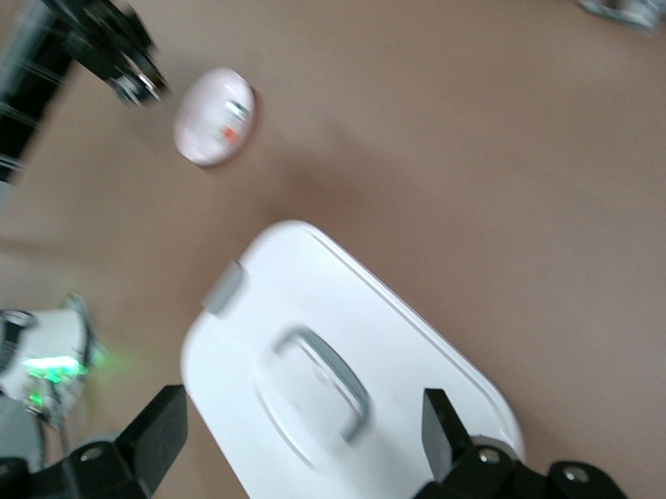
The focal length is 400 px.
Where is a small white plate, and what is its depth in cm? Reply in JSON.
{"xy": [215, 113], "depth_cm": 77.3}
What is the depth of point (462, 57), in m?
0.54
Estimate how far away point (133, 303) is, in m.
0.79
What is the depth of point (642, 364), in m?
0.38
